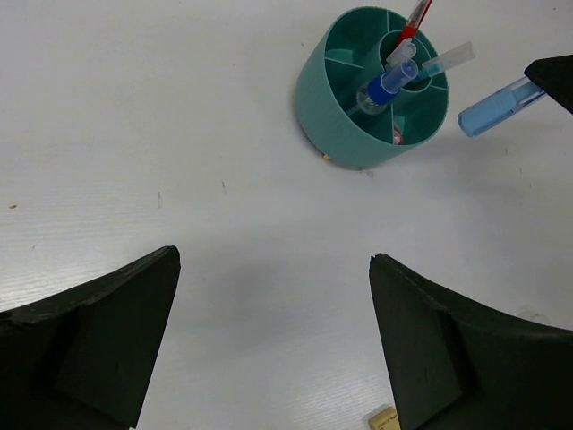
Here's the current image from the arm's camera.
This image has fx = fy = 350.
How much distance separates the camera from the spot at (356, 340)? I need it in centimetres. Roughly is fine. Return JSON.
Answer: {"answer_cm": 39}
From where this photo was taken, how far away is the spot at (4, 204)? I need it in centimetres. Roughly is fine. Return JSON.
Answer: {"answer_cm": 29}
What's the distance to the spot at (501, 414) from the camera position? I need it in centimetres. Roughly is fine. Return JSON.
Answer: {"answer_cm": 6}
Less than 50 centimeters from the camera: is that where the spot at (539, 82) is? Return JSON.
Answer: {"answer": true}
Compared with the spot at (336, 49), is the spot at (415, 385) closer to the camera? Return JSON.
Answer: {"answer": true}
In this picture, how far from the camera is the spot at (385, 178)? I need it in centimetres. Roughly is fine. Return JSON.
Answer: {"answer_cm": 44}
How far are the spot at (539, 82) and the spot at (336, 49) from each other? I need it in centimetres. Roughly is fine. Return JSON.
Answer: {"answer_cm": 20}
